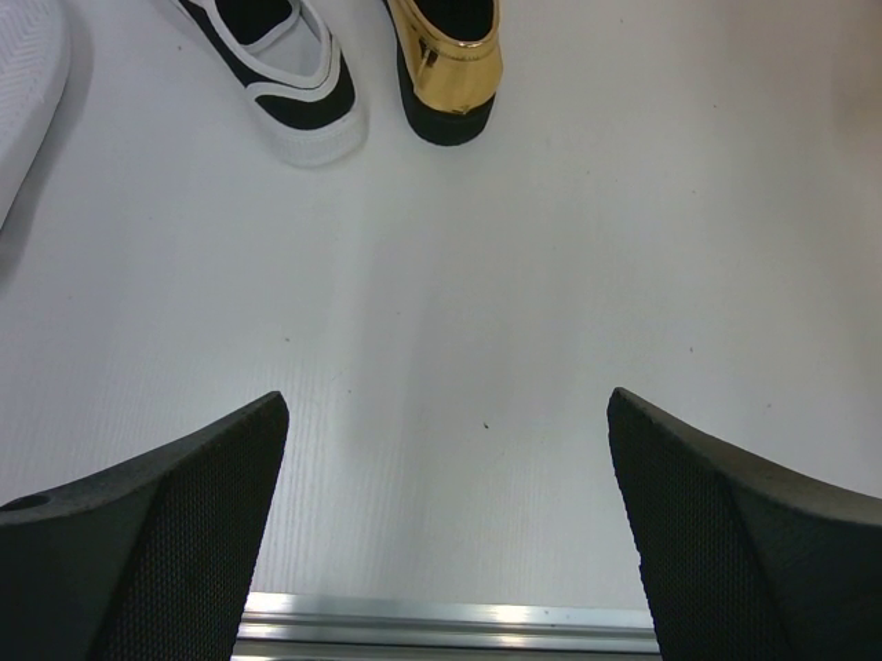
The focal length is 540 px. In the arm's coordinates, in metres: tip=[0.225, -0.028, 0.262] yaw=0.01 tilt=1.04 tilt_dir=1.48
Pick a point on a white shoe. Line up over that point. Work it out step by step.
White shoe: pixel (35, 42)
Spot straight below the gripper: (390, 411)
Error right in the image ~ -0.245 m
Error up in the image ~ 0.247 m
Image right, in the arm's axes = (cos(yaw), sin(yaw)) = (cos(0.01), sin(0.01)) = (1.000, 0.010)
Image up, in the arm's axes = (-sin(yaw), cos(yaw)) = (-0.010, 1.000)
Move = error right * image right + error up * image up = -0.245 * (1.000, 0.010) + 0.247 * (-0.010, 1.000) = (-0.247, 0.245) m
Goal = tip + move = (0.225, -0.028) + (-0.247, 0.245) = (-0.022, 0.217) m
Length of the move = sqrt((-0.247)**2 + 0.245**2) = 0.348 m
Lined up already (within 0.02 m)? 0.348 >= 0.02, so no
